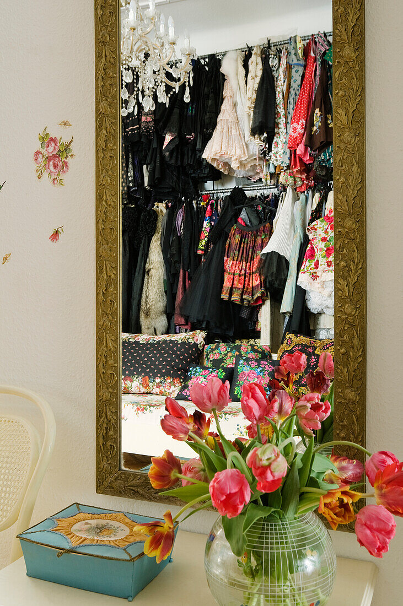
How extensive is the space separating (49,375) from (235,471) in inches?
32.9

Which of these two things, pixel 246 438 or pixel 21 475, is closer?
pixel 246 438

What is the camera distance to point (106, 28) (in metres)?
1.27

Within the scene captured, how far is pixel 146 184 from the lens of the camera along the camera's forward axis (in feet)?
4.09

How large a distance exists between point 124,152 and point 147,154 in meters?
0.06

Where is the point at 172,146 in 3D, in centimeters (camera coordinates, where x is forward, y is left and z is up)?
(121, 7, 38)

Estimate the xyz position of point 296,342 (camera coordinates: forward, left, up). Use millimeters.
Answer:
(1119, -211, -87)

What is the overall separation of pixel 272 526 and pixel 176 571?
14.4 inches

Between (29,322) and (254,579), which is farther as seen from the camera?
(29,322)

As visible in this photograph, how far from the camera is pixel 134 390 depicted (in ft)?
4.17

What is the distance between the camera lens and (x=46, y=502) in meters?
1.44

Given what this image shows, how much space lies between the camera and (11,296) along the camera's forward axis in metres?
1.48

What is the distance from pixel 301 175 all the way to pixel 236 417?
0.56m

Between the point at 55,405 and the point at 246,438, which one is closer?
the point at 246,438

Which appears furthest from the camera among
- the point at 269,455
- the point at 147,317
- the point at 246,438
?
the point at 147,317

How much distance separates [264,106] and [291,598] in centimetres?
98

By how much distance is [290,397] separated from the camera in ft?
3.01

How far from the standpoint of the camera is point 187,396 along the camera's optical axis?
3.93 ft

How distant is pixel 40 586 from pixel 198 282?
727 millimetres

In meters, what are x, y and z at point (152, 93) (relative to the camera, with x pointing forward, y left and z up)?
(1.23, 0.12, 0.51)

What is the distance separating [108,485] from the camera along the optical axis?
4.27 ft

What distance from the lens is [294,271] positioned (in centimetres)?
112

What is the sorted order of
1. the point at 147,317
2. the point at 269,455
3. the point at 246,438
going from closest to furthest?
the point at 269,455, the point at 246,438, the point at 147,317
